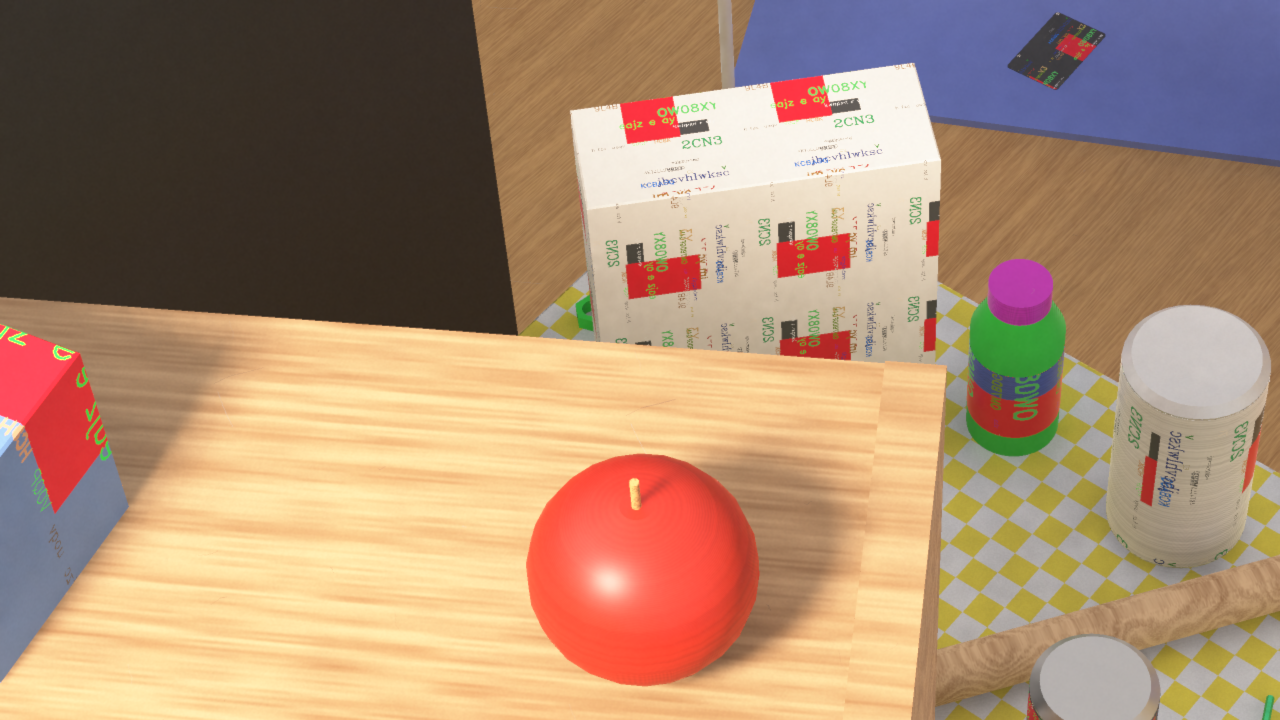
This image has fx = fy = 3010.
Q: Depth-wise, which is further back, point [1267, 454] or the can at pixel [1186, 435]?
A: Point [1267, 454].
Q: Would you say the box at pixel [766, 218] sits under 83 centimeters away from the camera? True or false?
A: False.
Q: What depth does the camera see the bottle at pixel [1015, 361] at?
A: 141 centimeters.
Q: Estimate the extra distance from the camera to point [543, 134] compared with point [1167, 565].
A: 132 centimeters.
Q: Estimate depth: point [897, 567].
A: 82 centimeters.
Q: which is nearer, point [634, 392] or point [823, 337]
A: Point [634, 392].
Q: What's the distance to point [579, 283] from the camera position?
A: 155 centimeters.
